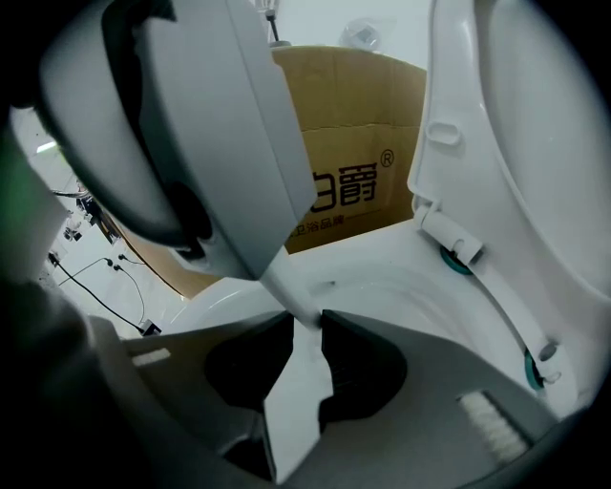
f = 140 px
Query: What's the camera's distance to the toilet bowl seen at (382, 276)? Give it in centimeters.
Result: 16.8
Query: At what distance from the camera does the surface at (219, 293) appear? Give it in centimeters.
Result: 15.6
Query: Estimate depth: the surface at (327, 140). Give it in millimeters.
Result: 195
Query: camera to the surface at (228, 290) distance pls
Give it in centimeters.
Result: 15.7
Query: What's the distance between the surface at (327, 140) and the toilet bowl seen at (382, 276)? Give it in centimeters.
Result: 21.2
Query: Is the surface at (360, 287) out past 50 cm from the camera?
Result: no
